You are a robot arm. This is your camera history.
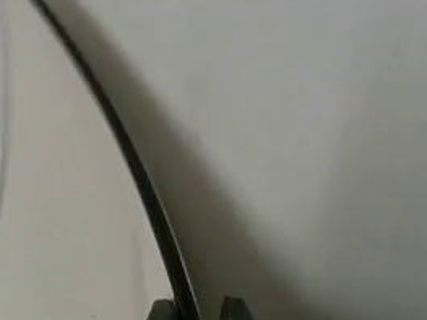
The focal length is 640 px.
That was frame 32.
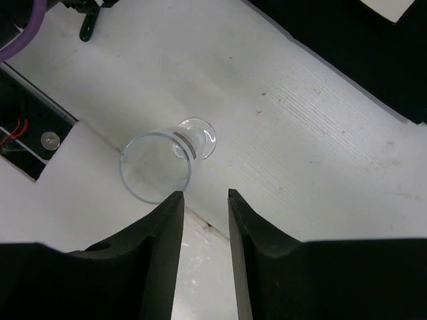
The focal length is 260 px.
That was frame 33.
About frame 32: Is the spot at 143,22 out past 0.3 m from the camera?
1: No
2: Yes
1
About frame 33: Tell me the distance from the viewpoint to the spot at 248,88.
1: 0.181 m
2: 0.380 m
2
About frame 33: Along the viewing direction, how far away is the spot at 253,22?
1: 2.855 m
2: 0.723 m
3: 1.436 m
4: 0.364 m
4
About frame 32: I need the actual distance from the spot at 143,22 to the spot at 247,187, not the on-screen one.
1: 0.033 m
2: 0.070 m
2
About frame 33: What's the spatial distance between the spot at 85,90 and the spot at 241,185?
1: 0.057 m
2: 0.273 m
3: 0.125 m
2
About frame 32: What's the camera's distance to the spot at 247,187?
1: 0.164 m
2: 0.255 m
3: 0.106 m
1
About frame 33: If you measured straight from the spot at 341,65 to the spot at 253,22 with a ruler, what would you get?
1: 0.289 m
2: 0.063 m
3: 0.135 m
3
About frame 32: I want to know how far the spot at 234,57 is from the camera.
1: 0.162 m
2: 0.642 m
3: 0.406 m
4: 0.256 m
1
